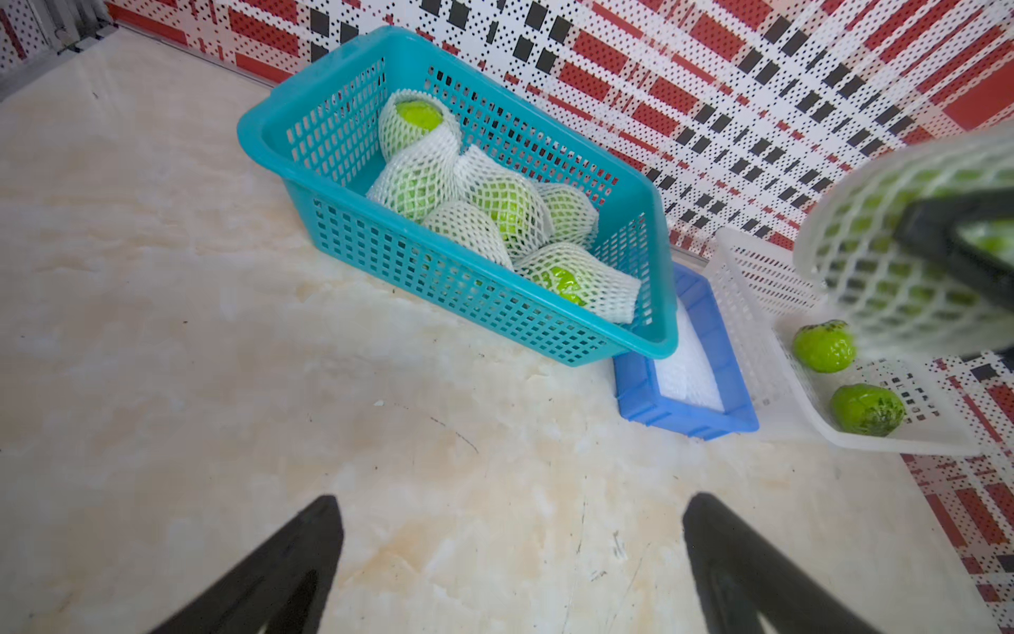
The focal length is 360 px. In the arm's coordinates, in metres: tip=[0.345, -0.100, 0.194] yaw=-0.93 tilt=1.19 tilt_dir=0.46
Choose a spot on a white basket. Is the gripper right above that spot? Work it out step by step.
White basket: pixel (787, 394)
Going straight down, the gripper lands at: (395, 576)
Error right in the picture ≈ 0.328 m
Error up in the picture ≈ 0.137 m
Picture right, in the arm's axes = (cos(yaw), sin(yaw)) = (cos(-0.93), sin(-0.93)) = (0.598, -0.802)
Picture up, in the arm's axes = (-sin(yaw), cos(yaw)) = (0.802, 0.598)
Move = error right · picture right + error up · picture up = 0.328 · (0.598, -0.802) + 0.137 · (0.802, 0.598) = (0.306, -0.181) m
Target = tip + move = (0.345, -0.100) + (0.306, -0.181) = (0.651, -0.281) m
Distance to move = √(0.306² + (-0.181)²) = 0.356 m
Lined up (within 0.02 m)? 0.356 ≥ 0.02, so no
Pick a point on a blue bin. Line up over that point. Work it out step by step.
Blue bin: pixel (695, 421)
Going straight down, the gripper lands at: (395, 576)
Error right in the picture ≈ 0.243 m
Error up in the picture ≈ 0.114 m
Picture right, in the arm's axes = (cos(yaw), sin(yaw)) = (cos(-0.93), sin(-0.93)) = (0.598, -0.802)
Picture up, in the arm's axes = (-sin(yaw), cos(yaw)) = (0.802, 0.598)
Move = error right · picture right + error up · picture up = 0.243 · (0.598, -0.802) + 0.114 · (0.802, 0.598) = (0.237, -0.127) m
Target = tip + move = (0.345, -0.100) + (0.237, -0.127) = (0.582, -0.227) m
Distance to move = √(0.237² + (-0.127)²) = 0.269 m
Already lined up (within 0.02 m)? 0.269 ≥ 0.02, so no
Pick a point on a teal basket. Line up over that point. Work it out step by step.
Teal basket: pixel (308, 133)
Going straight down, the gripper lands at: (395, 576)
Error right in the picture ≈ -0.134 m
Error up in the picture ≈ 0.259 m
Picture right, in the arm's axes = (cos(yaw), sin(yaw)) = (cos(-0.93), sin(-0.93)) = (0.598, -0.802)
Picture up, in the arm's axes = (-sin(yaw), cos(yaw)) = (0.802, 0.598)
Move = error right · picture right + error up · picture up = -0.134 · (0.598, -0.802) + 0.259 · (0.802, 0.598) = (0.128, 0.262) m
Target = tip + move = (0.345, -0.100) + (0.128, 0.262) = (0.473, 0.162) m
Distance to move = √(0.128² + 0.262²) = 0.292 m
Already lined up (within 0.02 m)? 0.292 ≥ 0.02, so no
